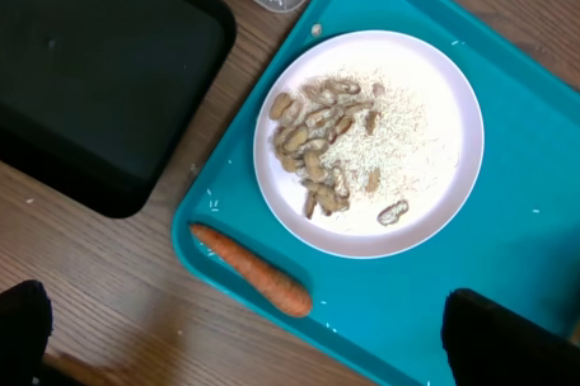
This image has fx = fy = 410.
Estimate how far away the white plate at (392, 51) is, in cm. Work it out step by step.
Physical size: about 18.7 cm
Edges: (255, 144), (482, 144)
Apparent size = 482 - 255 = 227 px
Distance from the camera = focal length * physical size / apparent size = 410 * 18.7 / 227 = 33.8 cm
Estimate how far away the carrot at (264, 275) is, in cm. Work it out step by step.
Physical size: about 11.9 cm
Edges: (203, 224), (308, 312)
Apparent size = sqrt((308 - 203)^2 + (312 - 224)^2) = 137 px
Distance from the camera = focal length * physical size / apparent size = 410 * 11.9 / 137 = 35.6 cm
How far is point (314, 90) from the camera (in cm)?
33.6
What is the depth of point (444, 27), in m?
0.336
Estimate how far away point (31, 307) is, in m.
0.088
